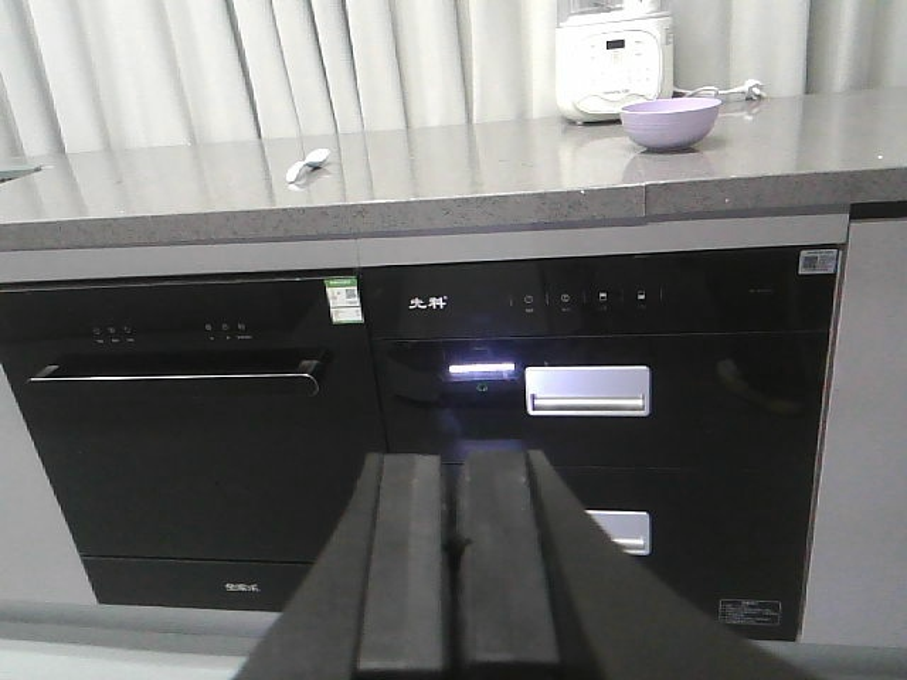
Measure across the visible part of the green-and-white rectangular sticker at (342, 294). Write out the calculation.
Real size ≈ 6.6 cm
Endpoints: (340, 278), (347, 324)
Apparent size = √((347 − 340)² + (324 − 278)²) = 47 px
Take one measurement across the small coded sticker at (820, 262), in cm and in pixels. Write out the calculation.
Real size ≈ 4.1 cm
Endpoints: (800, 262), (836, 262)
Apparent size = 836 − 800 = 36 px
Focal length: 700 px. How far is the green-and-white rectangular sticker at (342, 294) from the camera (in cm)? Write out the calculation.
Depth = focal length × real size / apparent size = 700 × 6.6 / 47 = 98.3 cm
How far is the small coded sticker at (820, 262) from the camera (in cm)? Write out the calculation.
Depth = focal length × real size / apparent size = 700 × 4.1 / 36 = 79.7 cm
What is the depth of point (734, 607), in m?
1.055
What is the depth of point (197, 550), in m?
1.181
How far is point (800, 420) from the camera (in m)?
0.916
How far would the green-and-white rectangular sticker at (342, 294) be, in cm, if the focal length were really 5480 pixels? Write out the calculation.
Depth = focal length × real size / apparent size = 5480 × 6.6 / 47 = 769.5 cm
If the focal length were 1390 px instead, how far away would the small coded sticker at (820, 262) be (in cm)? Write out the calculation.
Depth = focal length × real size / apparent size = 1390 × 4.1 / 36 = 158.3 cm
